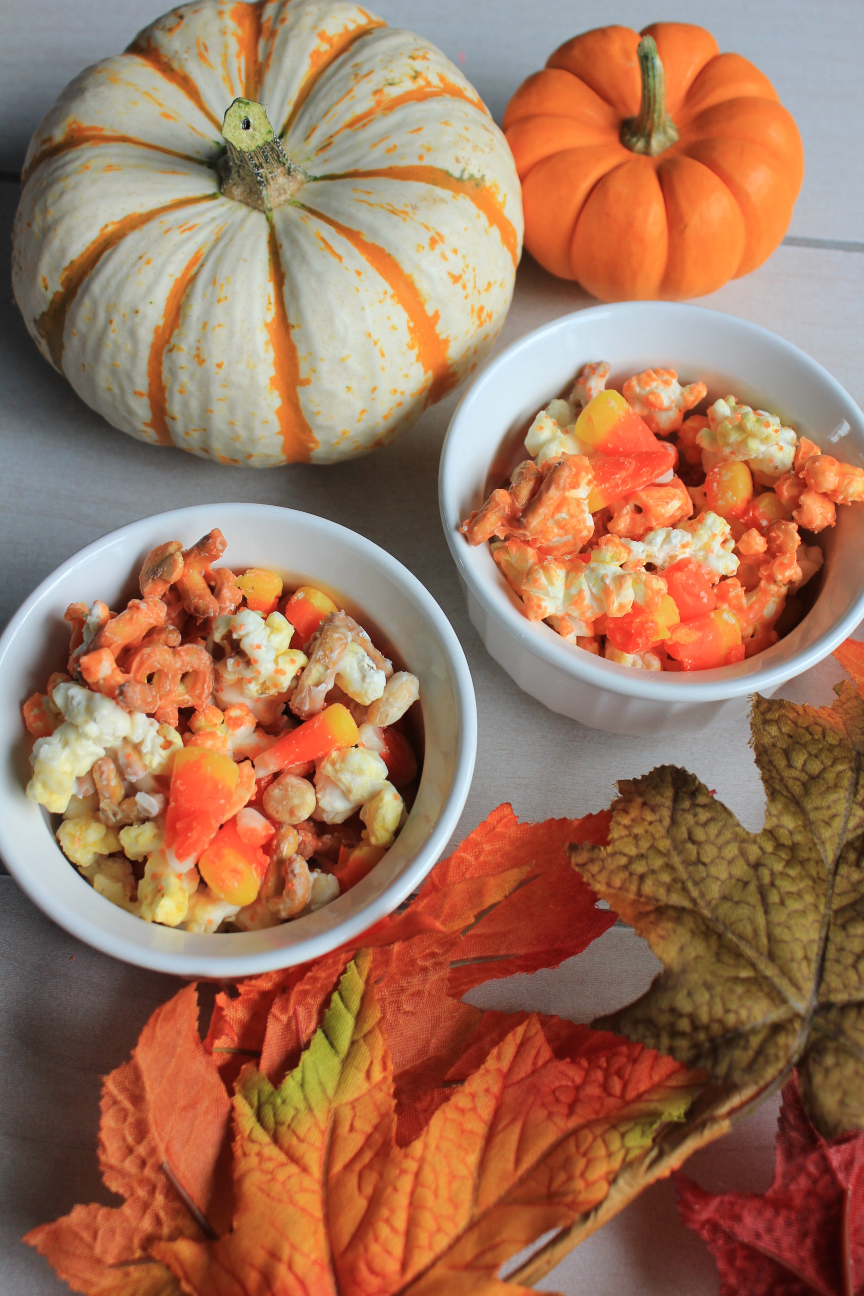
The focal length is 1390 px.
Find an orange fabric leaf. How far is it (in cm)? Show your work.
Position in the image: (451, 957)
Edge pixels: (230, 1081), (606, 828)
Apparent span = sqrt((606 - 230)**2 + (1081 - 828)**2) = 453 px
Actual span ~ 9.4 cm
Depth = focal length * actual span / apparent span = 1390 * 9.4 / 453 = 28.8 cm
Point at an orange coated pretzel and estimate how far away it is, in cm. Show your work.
Position in the image: (200, 574)
Edge pixels: (195, 616), (214, 528)
Apparent span = sqrt((214 - 195)**2 + (616 - 528)**2) = 90 px
Actual span ~ 1.9 cm
Depth = focal length * actual span / apparent span = 1390 * 1.9 / 90 = 29.3 cm
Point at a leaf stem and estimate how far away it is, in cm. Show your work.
Position in the image: (648, 1172)
Edge pixels: (513, 1283), (785, 1073)
Apparent span = sqrt((785 - 513)**2 + (1283 - 1073)**2) = 344 px
Actual span ~ 6.2 cm
Depth = focal length * actual span / apparent span = 1390 * 6.2 / 344 = 25.1 cm
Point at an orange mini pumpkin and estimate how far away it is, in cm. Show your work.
Position in the image: (652, 162)
Edge pixels: (504, 118), (791, 204)
Apparent span = sqrt((791 - 504)**2 + (204 - 118)**2) = 300 px
Actual span ~ 7.7 cm
Depth = focal length * actual span / apparent span = 1390 * 7.7 / 300 = 35.7 cm
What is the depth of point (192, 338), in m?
0.31
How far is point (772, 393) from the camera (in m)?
0.32
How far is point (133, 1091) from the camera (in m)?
0.27
